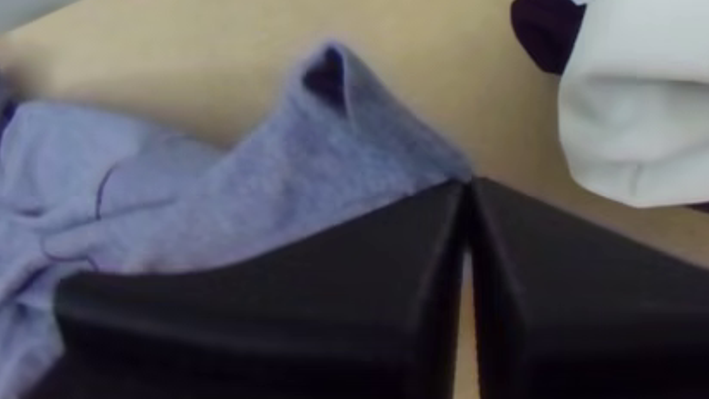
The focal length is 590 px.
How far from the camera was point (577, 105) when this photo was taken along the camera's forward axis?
17.9 centimetres

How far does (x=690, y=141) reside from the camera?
153mm

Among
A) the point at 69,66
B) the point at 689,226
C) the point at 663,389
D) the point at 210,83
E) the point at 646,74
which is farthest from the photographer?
the point at 69,66

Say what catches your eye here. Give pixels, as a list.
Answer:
- t-shirt (164, 195)

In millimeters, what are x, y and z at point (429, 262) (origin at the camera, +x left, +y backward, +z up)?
(-8, -66, -7)

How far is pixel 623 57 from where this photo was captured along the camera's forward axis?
0.15 meters

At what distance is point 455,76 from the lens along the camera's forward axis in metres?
0.27

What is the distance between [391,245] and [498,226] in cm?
1.4

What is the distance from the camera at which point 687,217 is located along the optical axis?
0.23m

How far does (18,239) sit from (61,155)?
0.186 ft

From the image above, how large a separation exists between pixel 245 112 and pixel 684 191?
0.21 metres

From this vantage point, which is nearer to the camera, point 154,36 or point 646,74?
point 646,74

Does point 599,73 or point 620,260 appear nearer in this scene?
point 620,260

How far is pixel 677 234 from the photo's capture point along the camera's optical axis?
0.23 m

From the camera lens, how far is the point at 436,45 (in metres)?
0.28

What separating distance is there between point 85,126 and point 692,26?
27.2 cm

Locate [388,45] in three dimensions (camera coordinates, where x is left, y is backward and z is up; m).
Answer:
(-0.016, -0.286, 0.076)

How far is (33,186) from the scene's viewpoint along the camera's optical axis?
0.29m
